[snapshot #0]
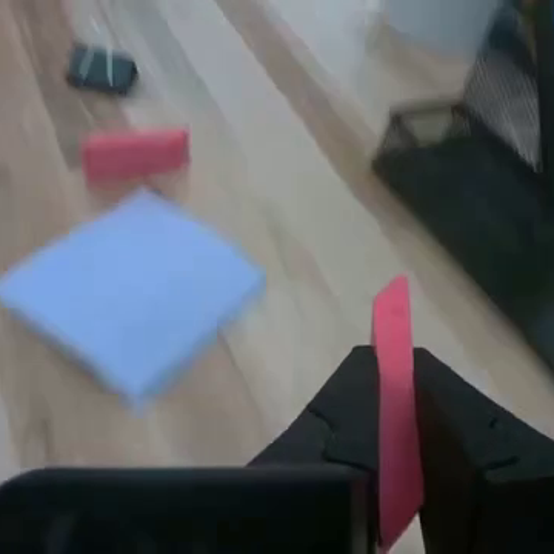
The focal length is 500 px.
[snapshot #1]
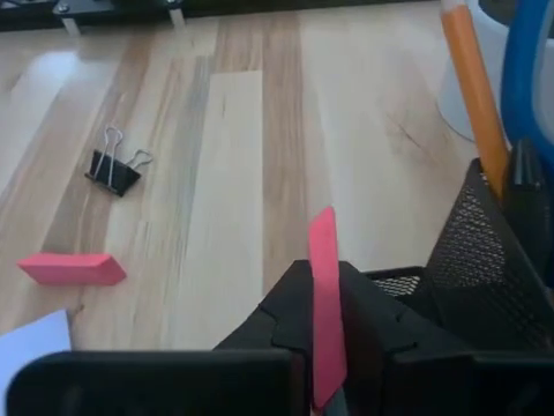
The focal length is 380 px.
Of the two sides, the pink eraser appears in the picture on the left.
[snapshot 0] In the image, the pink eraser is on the left.
